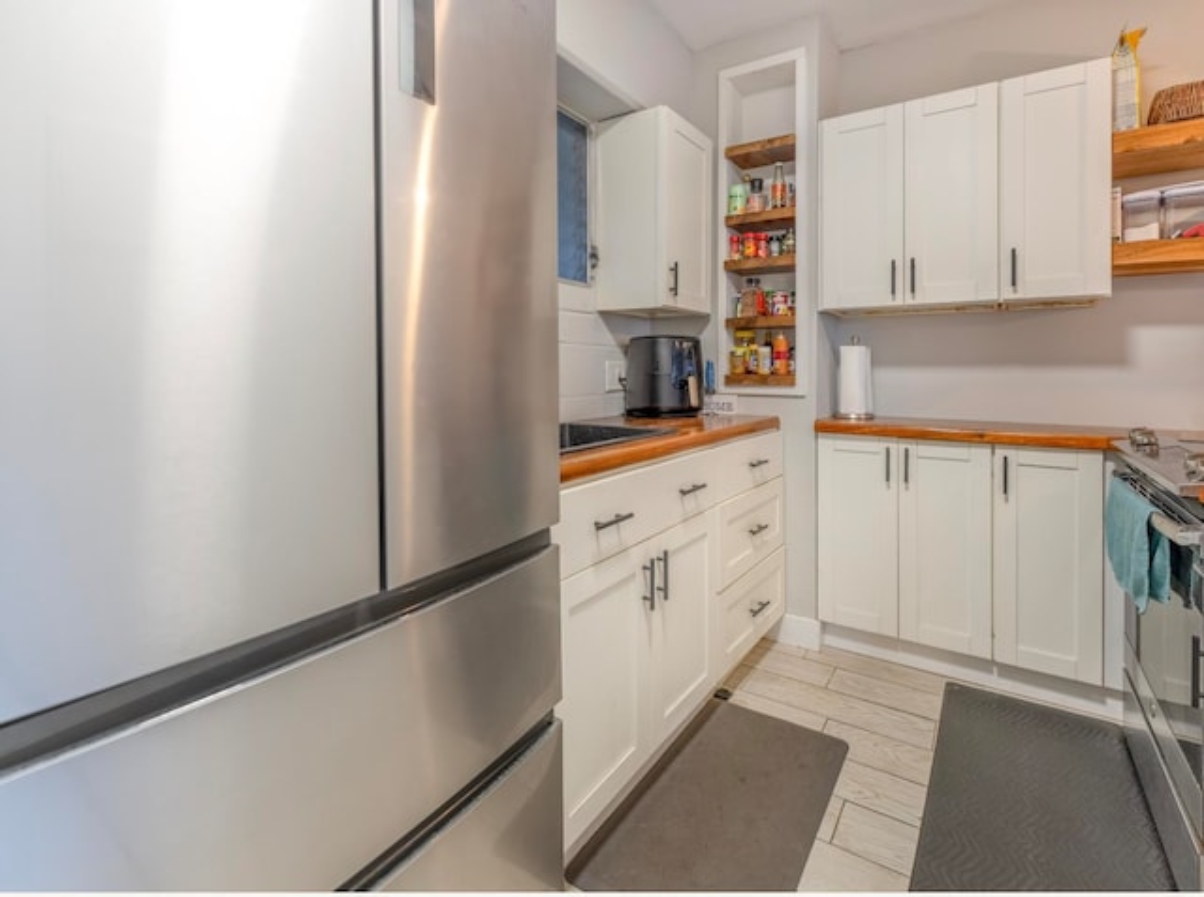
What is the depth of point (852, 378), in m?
2.50
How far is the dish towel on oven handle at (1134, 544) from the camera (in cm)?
147.1
